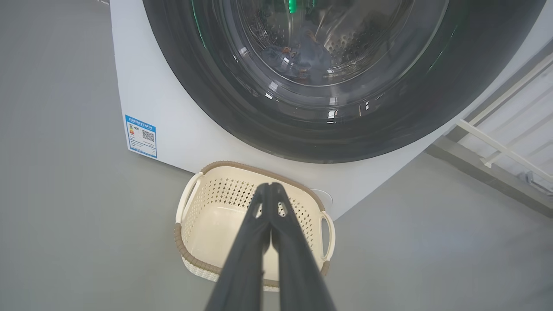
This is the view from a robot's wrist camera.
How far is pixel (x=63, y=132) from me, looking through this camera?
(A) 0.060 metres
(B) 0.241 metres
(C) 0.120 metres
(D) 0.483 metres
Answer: (D) 0.483 metres
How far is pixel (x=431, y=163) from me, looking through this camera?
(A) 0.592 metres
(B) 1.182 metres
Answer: (B) 1.182 metres
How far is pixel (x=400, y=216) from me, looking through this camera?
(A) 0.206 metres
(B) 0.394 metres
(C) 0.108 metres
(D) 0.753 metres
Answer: (D) 0.753 metres
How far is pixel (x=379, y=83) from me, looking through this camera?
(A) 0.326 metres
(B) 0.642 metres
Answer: (A) 0.326 metres
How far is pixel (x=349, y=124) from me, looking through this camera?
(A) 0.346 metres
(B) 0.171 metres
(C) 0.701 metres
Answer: (A) 0.346 metres
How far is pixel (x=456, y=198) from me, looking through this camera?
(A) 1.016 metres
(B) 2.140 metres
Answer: (A) 1.016 metres
